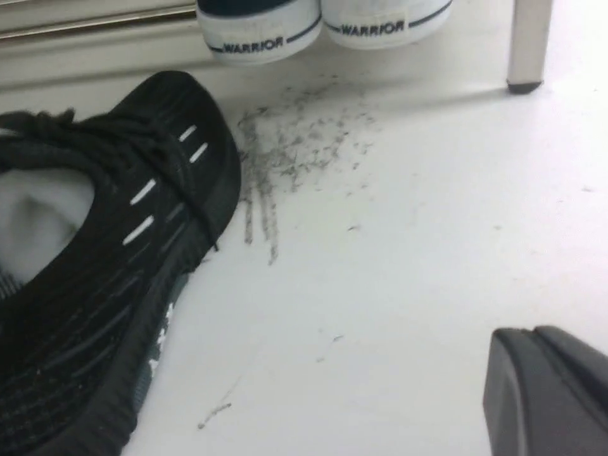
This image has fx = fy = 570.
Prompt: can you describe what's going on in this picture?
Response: a dark lace-up shoe sits on the left of a pale surface that's covered in dark scuffs and smudges. at the top you can see the toes of a pair of shoes marked "warrior", next to a thin upright leg. a dark grey piece, probably part of the gripper, pokes in at the bottom right.

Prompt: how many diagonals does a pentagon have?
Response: a pentagon has five diagonals.

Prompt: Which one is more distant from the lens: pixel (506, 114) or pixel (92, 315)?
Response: Pixel (506, 114)

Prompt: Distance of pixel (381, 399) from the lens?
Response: ~25.2 cm

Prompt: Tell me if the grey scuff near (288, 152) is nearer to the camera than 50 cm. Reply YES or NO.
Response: YES

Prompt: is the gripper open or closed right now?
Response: i can't tell for sure, since only a dark grey piece that's probably part of it shows at the edge.

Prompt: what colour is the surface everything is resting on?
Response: white or off-white

